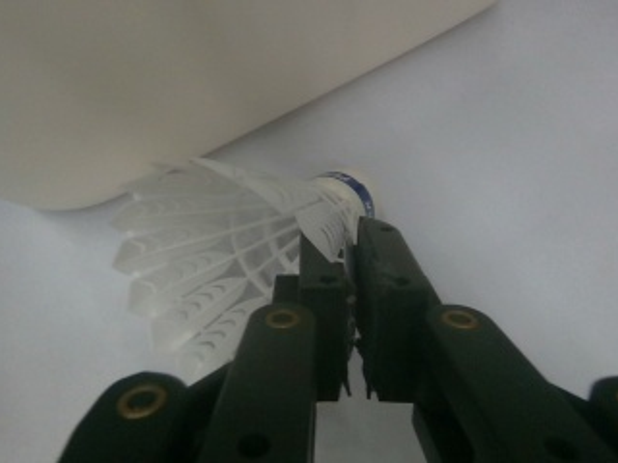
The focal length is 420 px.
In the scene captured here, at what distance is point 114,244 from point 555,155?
18.0 centimetres

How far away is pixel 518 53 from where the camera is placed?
0.201 meters

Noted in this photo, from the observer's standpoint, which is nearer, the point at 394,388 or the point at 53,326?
the point at 394,388

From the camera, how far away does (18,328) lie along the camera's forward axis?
132mm

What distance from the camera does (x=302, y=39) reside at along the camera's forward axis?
125mm

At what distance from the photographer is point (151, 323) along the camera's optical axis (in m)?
0.126

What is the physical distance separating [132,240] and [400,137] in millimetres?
111

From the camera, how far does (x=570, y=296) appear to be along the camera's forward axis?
15.9 cm

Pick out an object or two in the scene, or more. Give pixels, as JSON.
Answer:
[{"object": "white feather shuttlecock", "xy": [215, 240]}]

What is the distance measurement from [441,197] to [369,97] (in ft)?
0.174

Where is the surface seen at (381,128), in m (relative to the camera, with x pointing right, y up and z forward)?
(0.030, 0.043, 0.175)

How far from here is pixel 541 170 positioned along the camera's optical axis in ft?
0.582

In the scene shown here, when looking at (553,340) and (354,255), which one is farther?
(553,340)

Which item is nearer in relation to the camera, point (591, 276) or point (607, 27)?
point (591, 276)

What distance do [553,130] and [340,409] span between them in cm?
15.1

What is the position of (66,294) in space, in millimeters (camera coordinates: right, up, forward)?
(-80, -21, 137)

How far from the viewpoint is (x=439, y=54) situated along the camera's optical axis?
0.194 meters

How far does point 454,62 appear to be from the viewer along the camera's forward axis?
0.634ft
